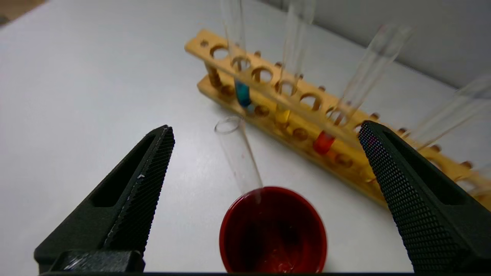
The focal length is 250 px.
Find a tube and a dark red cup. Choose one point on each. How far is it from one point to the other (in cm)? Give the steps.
Tube: pixel (469, 102), depth: about 14.1 cm
Dark red cup: pixel (284, 251), depth: about 23.3 cm
Gap in the image plane: about 15.6 cm
Depth gap = 23.3 - 14.1 = 9.2 cm
Straight-line distance = sqrt(gap in the image plane^2 + depth gap^2) = sqrt(15.6^2 + 9.2^2) = 18.1 cm
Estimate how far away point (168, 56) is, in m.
0.404
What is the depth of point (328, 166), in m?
0.293
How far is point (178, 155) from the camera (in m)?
0.320
